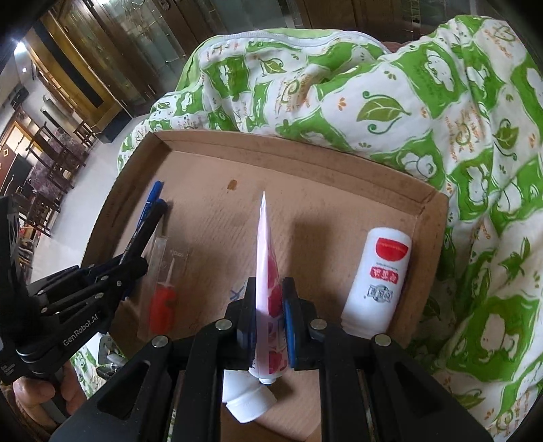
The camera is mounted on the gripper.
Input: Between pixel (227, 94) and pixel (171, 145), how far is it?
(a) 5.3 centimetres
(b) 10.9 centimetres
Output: (b) 10.9 centimetres
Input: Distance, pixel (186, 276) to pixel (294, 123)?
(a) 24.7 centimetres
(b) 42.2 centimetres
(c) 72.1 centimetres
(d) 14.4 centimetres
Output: (d) 14.4 centimetres
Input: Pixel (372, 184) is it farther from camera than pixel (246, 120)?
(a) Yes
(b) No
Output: (b) No
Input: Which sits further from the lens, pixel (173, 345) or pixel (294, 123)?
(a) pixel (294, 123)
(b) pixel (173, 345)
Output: (a) pixel (294, 123)
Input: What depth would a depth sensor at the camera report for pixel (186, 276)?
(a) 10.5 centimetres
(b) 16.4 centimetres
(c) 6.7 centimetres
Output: (b) 16.4 centimetres
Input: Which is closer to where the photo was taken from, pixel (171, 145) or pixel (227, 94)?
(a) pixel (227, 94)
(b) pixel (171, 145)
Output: (a) pixel (227, 94)
